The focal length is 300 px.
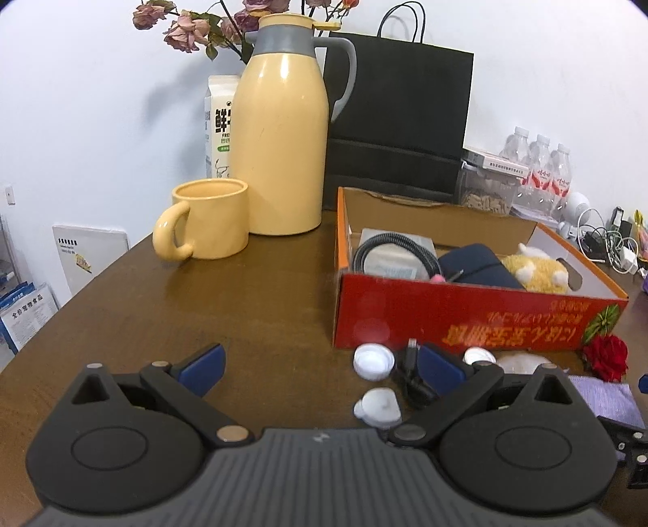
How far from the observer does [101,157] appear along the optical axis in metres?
0.639

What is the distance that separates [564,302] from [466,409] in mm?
213

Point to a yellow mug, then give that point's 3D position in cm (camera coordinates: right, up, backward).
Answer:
(207, 229), at (-12.8, 4.6, -31.9)

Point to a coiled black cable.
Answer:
(395, 253)

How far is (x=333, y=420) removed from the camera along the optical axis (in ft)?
0.568

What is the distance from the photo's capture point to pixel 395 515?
1.42 inches

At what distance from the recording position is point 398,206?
39.6cm

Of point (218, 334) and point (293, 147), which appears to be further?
point (293, 147)

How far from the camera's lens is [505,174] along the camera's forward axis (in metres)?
0.418

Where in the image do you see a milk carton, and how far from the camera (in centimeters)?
(221, 126), 41.8 centimeters

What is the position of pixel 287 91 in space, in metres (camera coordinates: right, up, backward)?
(-0.042, 0.220, -0.324)

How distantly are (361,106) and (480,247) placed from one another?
11.95 inches

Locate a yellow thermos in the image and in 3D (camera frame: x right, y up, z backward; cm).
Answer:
(282, 142), at (-4.9, 15.9, -35.0)

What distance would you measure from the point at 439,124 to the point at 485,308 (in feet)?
1.203

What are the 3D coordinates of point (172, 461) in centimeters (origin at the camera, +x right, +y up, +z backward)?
(-2.9, -3.7, -4.5)

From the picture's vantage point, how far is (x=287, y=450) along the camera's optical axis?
54mm

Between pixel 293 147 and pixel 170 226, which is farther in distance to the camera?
pixel 293 147

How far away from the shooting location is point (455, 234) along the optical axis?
1.341 feet

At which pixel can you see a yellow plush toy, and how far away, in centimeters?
(539,270), 27.6 centimeters

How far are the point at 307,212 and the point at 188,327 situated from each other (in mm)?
236

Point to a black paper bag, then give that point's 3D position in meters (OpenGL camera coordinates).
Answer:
(399, 122), at (0.130, 0.247, -0.450)

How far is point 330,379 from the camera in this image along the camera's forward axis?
20.4 centimetres
